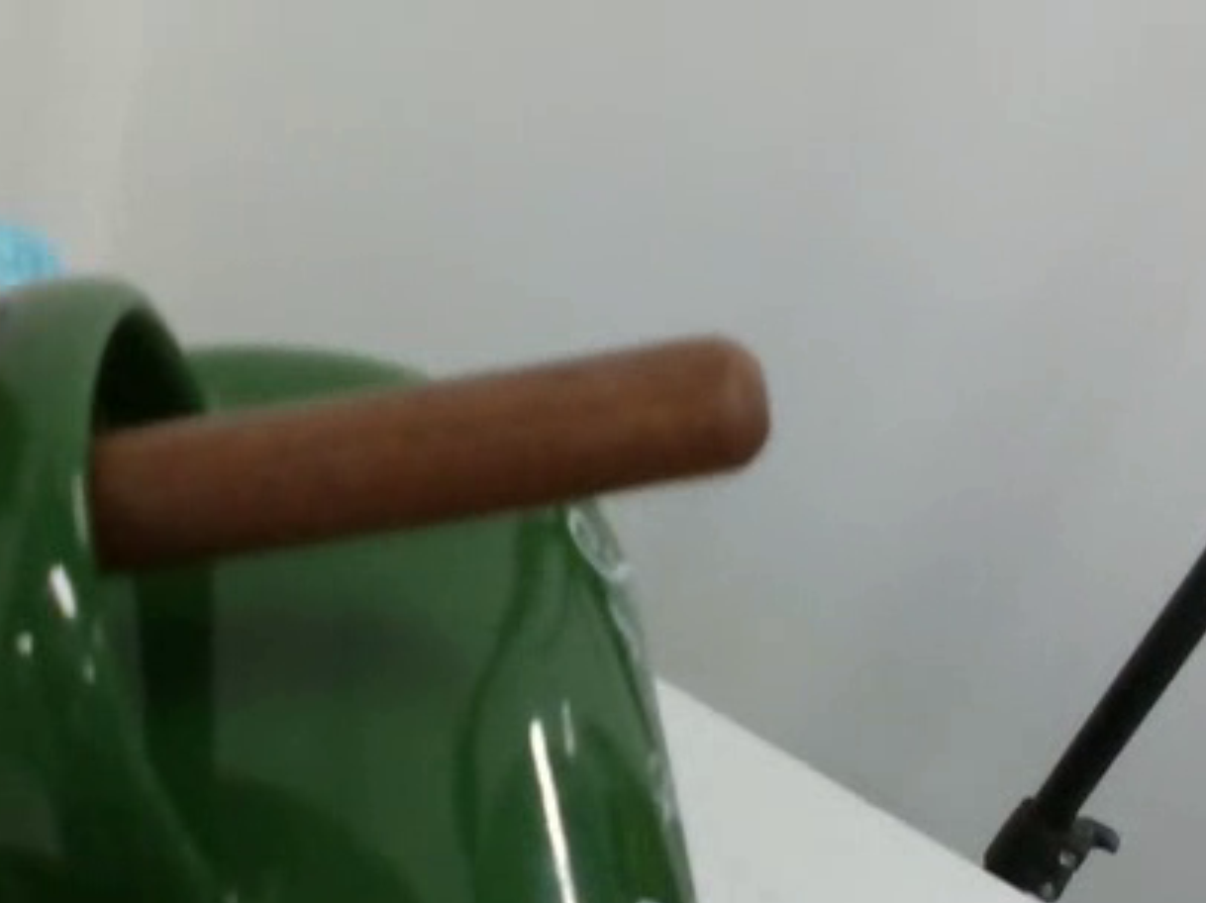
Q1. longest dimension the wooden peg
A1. Looks like 45 mm.

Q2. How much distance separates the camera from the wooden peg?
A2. The camera is 119 mm from the wooden peg.

